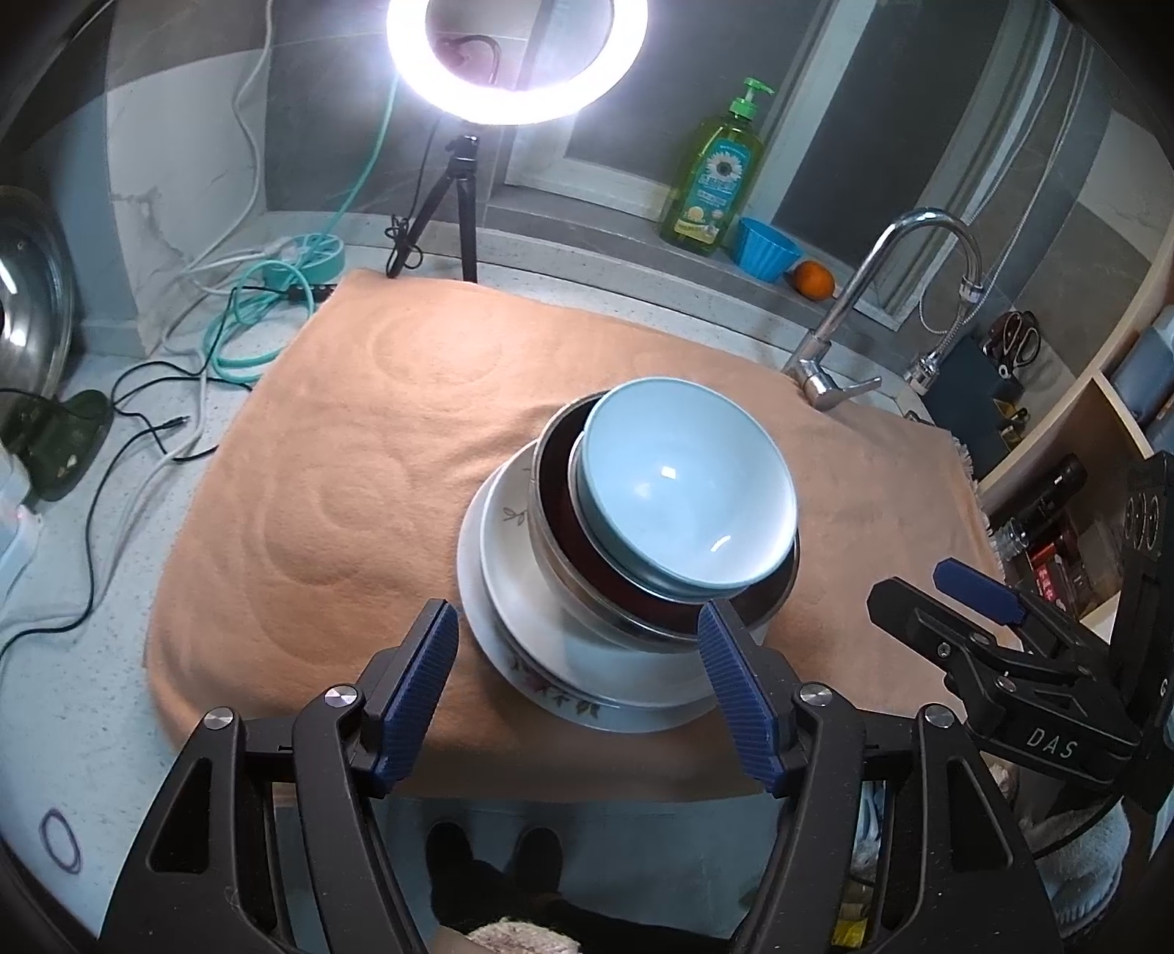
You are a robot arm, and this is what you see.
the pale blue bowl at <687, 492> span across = 106 millimeters
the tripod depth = 368 millimeters
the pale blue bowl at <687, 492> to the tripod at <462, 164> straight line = 409 millimeters
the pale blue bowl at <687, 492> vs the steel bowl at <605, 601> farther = the pale blue bowl
